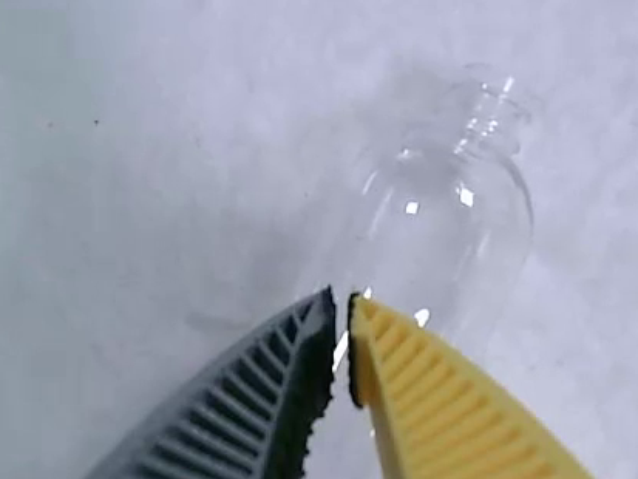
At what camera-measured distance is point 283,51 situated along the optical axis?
0.186m

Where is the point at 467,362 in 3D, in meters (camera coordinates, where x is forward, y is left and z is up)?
(0.115, -0.025, -0.020)

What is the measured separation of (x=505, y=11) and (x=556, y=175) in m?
0.046

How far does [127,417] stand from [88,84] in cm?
8.8

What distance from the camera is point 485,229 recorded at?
0.166 m

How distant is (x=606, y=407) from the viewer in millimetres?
154

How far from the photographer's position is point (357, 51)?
0.182 metres

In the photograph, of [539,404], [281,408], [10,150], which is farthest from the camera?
[10,150]

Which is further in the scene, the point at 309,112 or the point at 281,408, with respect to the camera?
the point at 309,112

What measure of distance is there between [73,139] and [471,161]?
0.345 ft

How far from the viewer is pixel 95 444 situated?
175 mm

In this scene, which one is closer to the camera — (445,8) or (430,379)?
(430,379)

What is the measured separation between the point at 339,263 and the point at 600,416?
0.229 ft

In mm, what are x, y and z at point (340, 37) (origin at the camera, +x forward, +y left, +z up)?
(183, -6, 54)

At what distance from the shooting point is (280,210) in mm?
177

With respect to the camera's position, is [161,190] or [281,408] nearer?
[281,408]

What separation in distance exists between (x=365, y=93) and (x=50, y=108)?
0.085m

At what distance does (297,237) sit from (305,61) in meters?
0.048

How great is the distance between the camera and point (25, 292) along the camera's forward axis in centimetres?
18.6

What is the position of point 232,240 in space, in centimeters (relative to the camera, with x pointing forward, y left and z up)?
(17.8, 2.2, 0.0)

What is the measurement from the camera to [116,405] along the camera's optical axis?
6.90 inches

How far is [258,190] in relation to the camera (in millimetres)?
179

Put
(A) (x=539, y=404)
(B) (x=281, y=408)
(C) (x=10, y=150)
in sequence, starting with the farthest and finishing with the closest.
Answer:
(C) (x=10, y=150)
(A) (x=539, y=404)
(B) (x=281, y=408)
